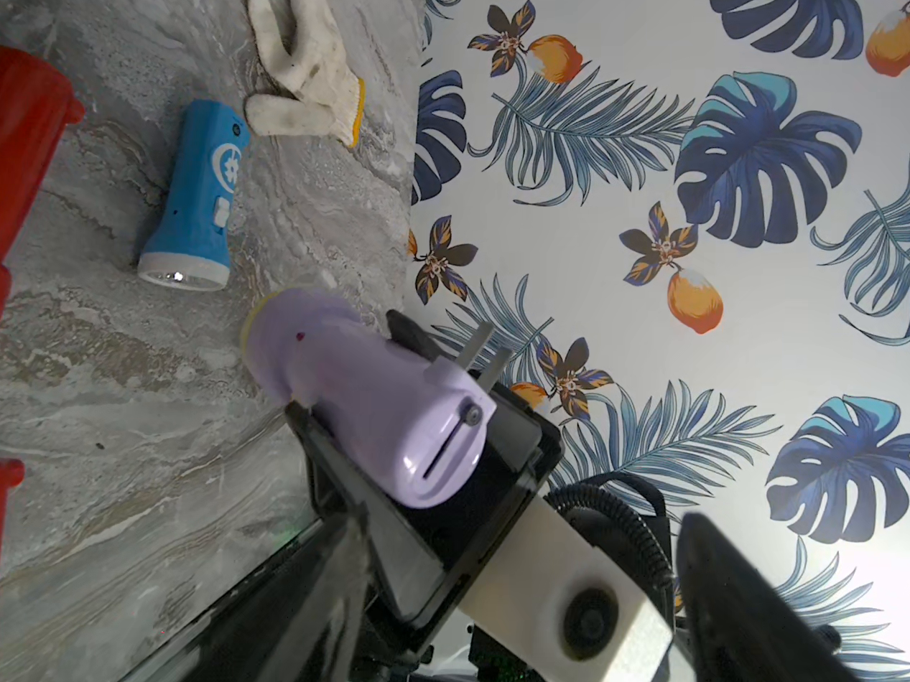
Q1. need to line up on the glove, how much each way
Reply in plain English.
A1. 7.1 inches to the left and 1.6 inches up to line up with the glove.

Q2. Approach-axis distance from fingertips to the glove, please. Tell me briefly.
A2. 15.2 inches ahead.

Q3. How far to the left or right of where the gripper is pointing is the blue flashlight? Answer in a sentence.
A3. It comes to 8.0 inches to the left.

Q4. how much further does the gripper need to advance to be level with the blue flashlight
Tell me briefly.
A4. 7.9 inches along the approach axis.

